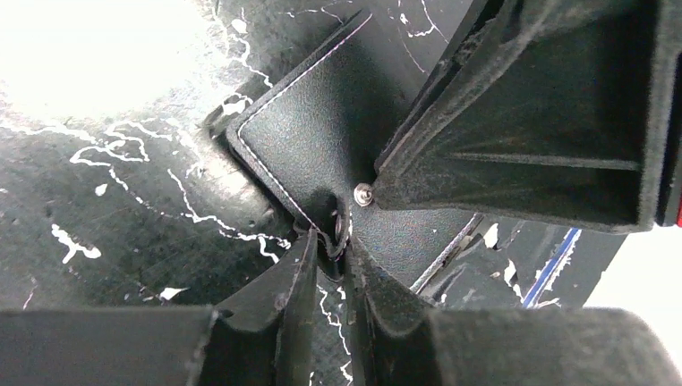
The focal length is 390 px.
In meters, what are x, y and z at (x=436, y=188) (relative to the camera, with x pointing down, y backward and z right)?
(-0.001, -0.129, 0.032)

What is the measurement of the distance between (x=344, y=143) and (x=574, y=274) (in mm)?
207

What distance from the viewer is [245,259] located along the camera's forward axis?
0.149 metres

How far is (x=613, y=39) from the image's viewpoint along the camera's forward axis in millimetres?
82

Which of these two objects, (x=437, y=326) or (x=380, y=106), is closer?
(x=437, y=326)

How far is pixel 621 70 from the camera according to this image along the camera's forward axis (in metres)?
0.086

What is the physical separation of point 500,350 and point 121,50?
13.3 centimetres

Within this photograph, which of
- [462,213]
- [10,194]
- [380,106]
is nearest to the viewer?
[10,194]

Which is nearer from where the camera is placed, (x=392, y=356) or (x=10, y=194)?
(x=392, y=356)

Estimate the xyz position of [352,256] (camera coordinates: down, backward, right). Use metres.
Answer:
(0.019, -0.118, 0.003)

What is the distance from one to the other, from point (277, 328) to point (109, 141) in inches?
3.75

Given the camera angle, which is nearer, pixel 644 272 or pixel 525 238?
pixel 525 238

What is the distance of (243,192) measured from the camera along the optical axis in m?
0.145

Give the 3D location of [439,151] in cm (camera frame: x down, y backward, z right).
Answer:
(-1.3, -11.7, 3.0)

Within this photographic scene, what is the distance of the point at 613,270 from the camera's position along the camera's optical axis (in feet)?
0.956

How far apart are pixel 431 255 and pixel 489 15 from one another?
4.68 inches

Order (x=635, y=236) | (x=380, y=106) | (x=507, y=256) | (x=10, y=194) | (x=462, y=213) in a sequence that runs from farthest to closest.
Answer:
1. (x=635, y=236)
2. (x=507, y=256)
3. (x=462, y=213)
4. (x=380, y=106)
5. (x=10, y=194)

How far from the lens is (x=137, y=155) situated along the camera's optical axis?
0.412ft

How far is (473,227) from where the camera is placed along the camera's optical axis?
211 mm

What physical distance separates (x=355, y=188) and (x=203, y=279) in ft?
0.227

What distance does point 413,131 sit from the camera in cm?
11.8

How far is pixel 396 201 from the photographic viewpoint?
13.7 centimetres

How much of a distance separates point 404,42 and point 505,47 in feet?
0.311
